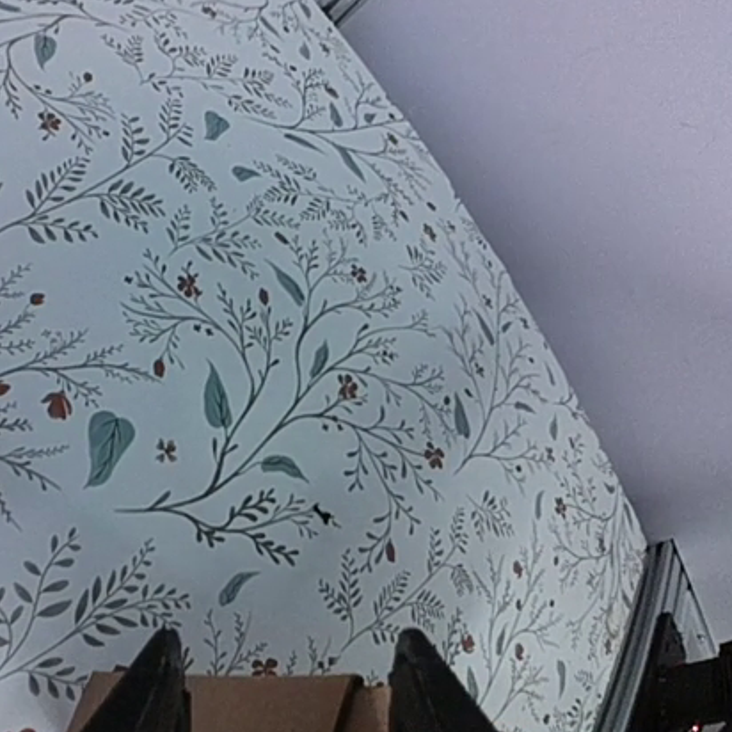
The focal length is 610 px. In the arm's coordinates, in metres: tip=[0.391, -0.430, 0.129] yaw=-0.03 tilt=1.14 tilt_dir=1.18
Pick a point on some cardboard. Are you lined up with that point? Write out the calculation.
Cardboard: pixel (310, 727)
Where the gripper would land, going straight down: (54, 662)
Gap right in the image ~ 0.012 m
Gap up in the image ~ -0.013 m
Image right, in the arm's axes = (cos(yaw), sin(yaw)) = (cos(-0.03), sin(-0.03)) = (1.000, -0.030)
Image up, in the arm's axes = (-sin(yaw), cos(yaw)) = (0.030, 1.000)
Move = gap right * image right + gap up * image up = 0.012 * (1.000, -0.030) + (-0.013) * (0.030, 1.000) = (0.012, -0.013) m
Target = tip + move = (0.391, -0.430) + (0.012, -0.013) = (0.403, -0.443) m
Distance to move = sqrt(0.012**2 + (-0.013)**2) = 0.018 m
Lined up (within 0.02 m)? 0.018 < 0.02, so yes
